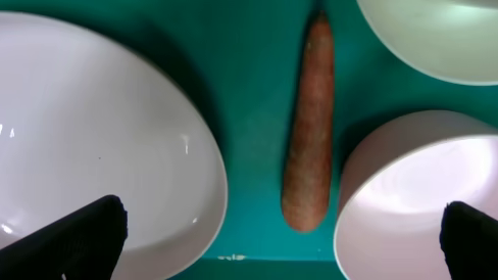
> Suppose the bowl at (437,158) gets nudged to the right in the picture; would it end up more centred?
No.
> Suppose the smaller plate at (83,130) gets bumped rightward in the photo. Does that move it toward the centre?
Yes.
